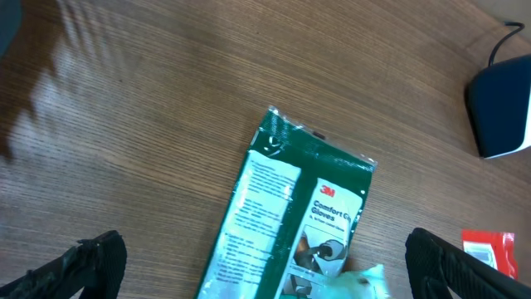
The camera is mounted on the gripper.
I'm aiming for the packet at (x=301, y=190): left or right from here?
right
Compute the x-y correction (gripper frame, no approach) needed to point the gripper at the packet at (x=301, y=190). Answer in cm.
right: 3.4 centimeters, then down: 7.5 centimeters
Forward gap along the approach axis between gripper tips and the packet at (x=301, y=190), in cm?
14.2 centimeters
